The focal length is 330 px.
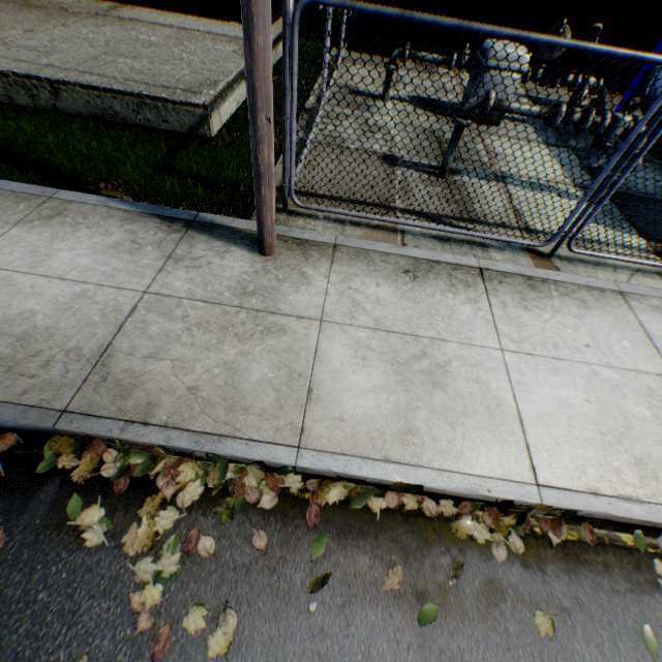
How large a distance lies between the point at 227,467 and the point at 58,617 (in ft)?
4.02

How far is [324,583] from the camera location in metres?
2.24

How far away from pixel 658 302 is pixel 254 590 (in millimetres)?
5587

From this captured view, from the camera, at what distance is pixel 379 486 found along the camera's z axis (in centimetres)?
269

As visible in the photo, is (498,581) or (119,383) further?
(119,383)

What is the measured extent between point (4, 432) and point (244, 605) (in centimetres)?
230

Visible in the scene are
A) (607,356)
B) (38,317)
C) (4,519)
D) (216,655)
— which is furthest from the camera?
(607,356)

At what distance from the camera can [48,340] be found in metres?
2.95

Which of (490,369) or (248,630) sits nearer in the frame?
(248,630)

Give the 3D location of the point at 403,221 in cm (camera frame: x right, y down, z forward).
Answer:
(98, -147, 446)

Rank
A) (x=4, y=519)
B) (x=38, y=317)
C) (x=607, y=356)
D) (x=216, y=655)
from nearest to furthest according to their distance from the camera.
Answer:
(x=216, y=655)
(x=4, y=519)
(x=38, y=317)
(x=607, y=356)

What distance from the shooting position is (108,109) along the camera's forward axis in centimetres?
562

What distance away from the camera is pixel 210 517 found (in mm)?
2422

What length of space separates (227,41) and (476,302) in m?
8.78

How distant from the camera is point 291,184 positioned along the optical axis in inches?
167

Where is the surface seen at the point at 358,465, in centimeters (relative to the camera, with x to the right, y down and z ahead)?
(21, 105, 257)

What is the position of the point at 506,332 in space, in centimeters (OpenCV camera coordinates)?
(193, 2, 365)

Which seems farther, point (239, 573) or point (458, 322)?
point (458, 322)

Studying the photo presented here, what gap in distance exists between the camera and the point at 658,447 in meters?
2.97

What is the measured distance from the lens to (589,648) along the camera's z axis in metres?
2.20

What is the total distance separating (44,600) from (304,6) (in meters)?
4.90

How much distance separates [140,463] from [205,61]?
7.89 m

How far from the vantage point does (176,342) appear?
3088 mm
